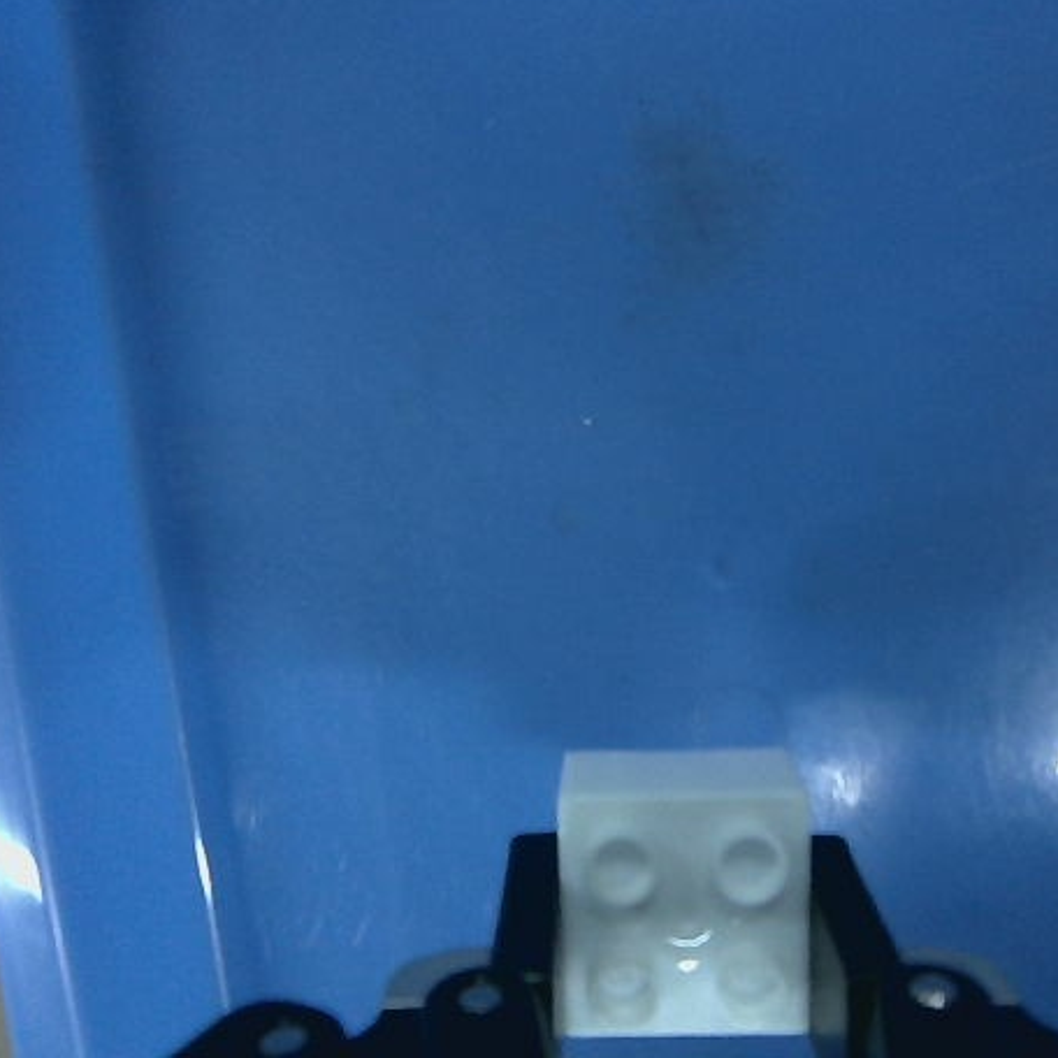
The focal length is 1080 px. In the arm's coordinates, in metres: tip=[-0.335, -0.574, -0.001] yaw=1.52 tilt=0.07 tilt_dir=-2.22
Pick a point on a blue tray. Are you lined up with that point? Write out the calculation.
Blue tray: at (455, 367)
Going straight down, the gripper lands at: (688, 891)
Offset right in the picture ≈ -0.035 m
Offset up in the picture ≈ 0.078 m
Picture right, in the arm's axes = (cos(yaw), sin(yaw)) = (cos(1.52), sin(1.52)) = (0.051, 0.999)
Picture up, in the arm's axes = (-sin(yaw), cos(yaw)) = (-0.999, 0.051)
Move = offset right × picture right + offset up × picture up = -0.035 × (0.051, 0.999) + 0.078 × (-0.999, 0.051) = (-0.080, -0.031) m
Goal = tip + move = (-0.335, -0.574) + (-0.080, -0.031) = (-0.415, -0.605) m
Length of the move = √((-0.080)² + (-0.031)²) = 0.086 m
Lined up (within 0.02 m)? 0.086 ≥ 0.02, so no
